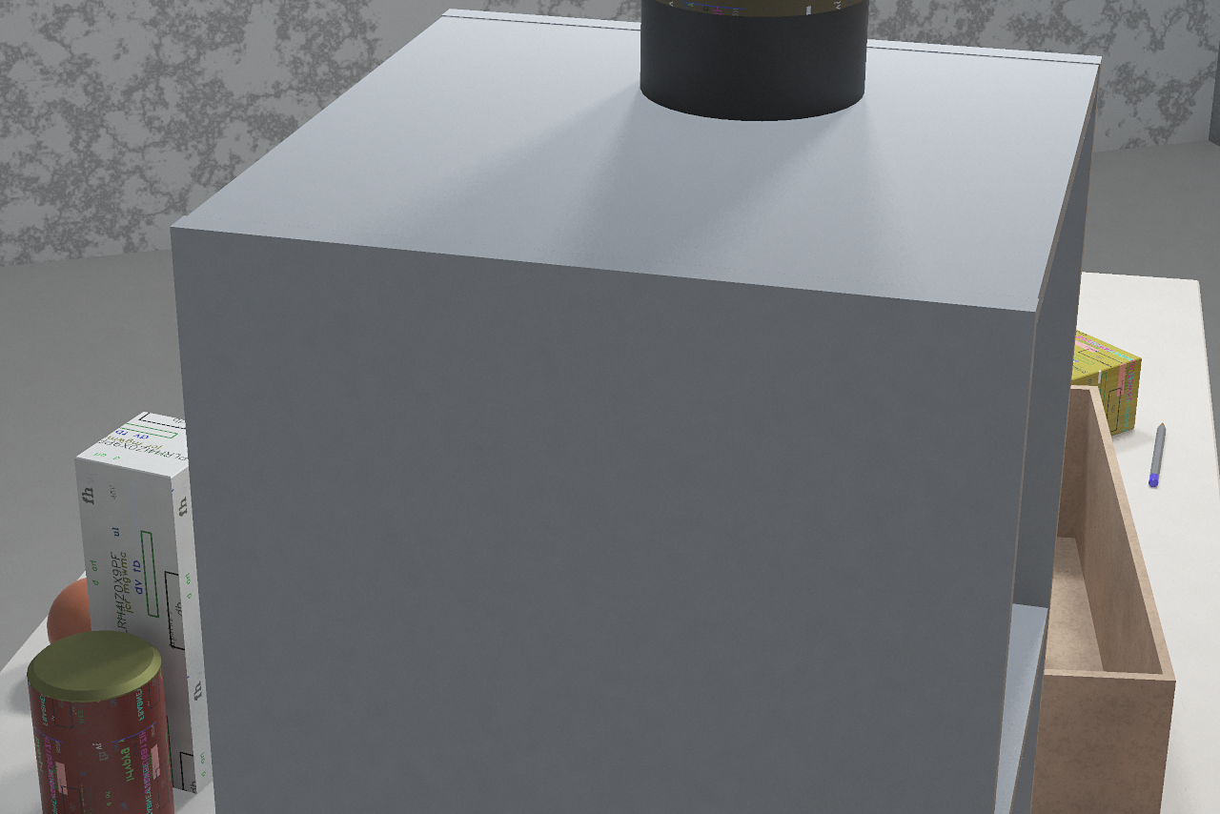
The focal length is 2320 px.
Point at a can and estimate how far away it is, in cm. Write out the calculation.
Pixel: (100, 725)
Endpoints: (33, 731), (166, 719)
Apparent size = √((166 - 33)² + (731 - 719)²) = 134 px
Real size ≈ 7.3 cm
Distance = focal length × real size / apparent size = 2320 × 7.3 / 134 = 126.4 cm
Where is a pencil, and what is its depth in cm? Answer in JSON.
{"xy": [1157, 456], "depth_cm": 179.1}
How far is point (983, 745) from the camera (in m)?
0.76
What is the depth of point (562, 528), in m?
0.77
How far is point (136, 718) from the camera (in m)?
1.29
